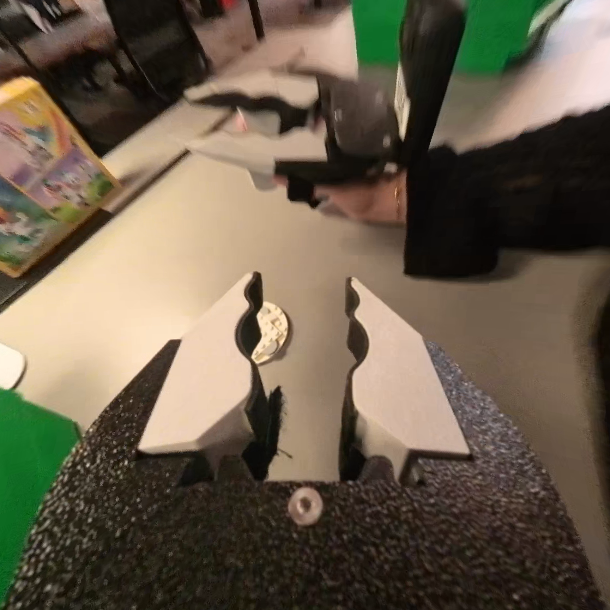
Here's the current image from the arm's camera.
Find the distance between point <293, 1> and point <153, 113>. Answer in cm.
296.9 cm.

Looking at this photo, what's the depth of point <153, 113>, in cm?
246.0 cm.

Compare the depth of point <4, 477> and point <208, 403>; which is closer to the camera?
Point <208, 403>.

From the camera, how far is point <291, 262>, in cm?
30.1 cm.

I need to know if point <491, 329> is closer than 40 cm to the camera. (yes/no)
Yes.

Point <199, 457> — depth, in cm?
6.2 cm.

Give me the range from the camera to point <293, 1>. Answer in cm.
383.0 cm.

